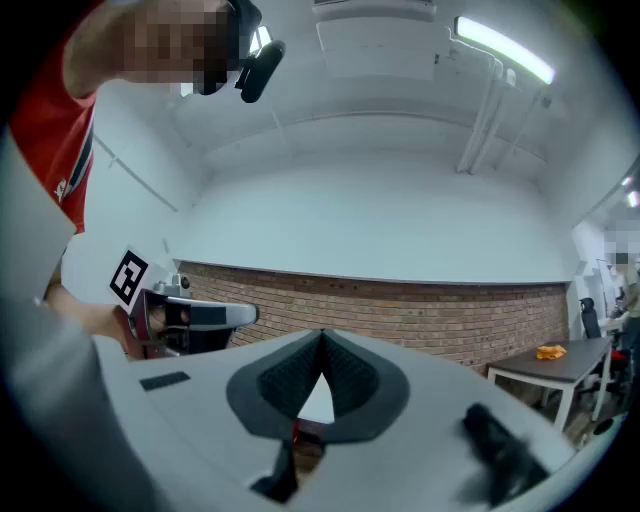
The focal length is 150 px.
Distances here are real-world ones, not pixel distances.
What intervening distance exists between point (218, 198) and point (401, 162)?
8.524 feet

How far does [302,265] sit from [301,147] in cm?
173.8

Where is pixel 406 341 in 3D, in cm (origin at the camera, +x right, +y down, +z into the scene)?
(63.8, 65.7, 97.3)

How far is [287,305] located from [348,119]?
7.156 ft

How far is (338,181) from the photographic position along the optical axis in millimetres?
1558

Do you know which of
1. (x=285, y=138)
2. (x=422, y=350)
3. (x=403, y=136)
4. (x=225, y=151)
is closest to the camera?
(x=422, y=350)

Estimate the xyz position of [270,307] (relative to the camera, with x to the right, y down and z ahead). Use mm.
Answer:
(-478, 477, 1298)

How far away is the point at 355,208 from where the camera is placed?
137.5 centimetres

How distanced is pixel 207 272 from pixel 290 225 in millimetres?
1259

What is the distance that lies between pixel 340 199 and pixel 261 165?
1531 millimetres

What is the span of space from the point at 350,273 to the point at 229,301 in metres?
1.268

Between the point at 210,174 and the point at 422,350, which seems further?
the point at 210,174

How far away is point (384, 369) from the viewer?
0.056 metres

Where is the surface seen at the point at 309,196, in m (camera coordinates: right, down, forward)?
(-0.141, -0.631, 1.547)

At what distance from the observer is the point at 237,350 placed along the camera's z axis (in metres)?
0.067

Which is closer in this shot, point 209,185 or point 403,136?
point 403,136

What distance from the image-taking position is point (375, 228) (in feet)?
4.104

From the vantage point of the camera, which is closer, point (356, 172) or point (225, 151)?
point (356, 172)

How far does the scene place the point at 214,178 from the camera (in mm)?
2311

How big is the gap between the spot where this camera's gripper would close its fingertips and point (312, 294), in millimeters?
1207

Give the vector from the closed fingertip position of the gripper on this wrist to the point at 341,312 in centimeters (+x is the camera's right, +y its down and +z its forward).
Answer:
(15.8, 40.8, 106.3)

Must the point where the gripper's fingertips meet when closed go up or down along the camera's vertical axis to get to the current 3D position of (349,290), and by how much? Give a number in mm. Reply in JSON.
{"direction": "down", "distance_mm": 240}

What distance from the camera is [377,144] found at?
65.67 inches

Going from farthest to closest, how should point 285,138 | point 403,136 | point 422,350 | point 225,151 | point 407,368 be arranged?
point 225,151 > point 285,138 > point 403,136 > point 422,350 > point 407,368

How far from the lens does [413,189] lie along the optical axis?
52.85 inches

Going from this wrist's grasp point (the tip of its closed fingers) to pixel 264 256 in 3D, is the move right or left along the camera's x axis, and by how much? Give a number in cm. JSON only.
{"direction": "left", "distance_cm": 54.0}

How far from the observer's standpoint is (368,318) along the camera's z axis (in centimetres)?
110.7
